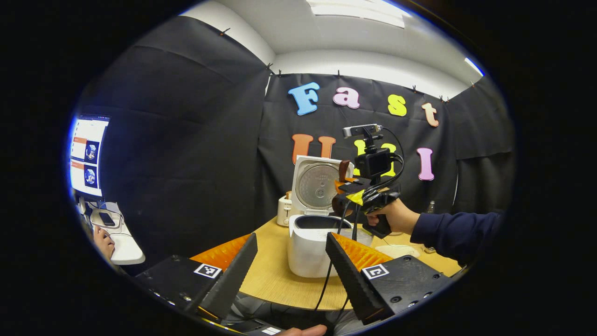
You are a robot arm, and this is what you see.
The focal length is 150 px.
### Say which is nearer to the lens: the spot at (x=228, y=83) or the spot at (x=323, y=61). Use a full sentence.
Of the spot at (x=228, y=83) and the spot at (x=323, y=61), the lower depth value goes to the spot at (x=228, y=83).

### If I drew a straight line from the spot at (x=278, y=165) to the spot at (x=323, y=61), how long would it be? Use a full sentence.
The spot at (x=278, y=165) and the spot at (x=323, y=61) sit about 131.6 centimeters from each other.

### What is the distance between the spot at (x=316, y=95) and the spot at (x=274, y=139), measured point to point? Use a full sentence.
Measured in 3D, the distance from the spot at (x=316, y=95) to the spot at (x=274, y=139) is 54.6 centimeters.

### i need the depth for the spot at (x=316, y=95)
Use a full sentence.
Along the camera's viewing axis, the spot at (x=316, y=95) is 107.0 centimeters out.

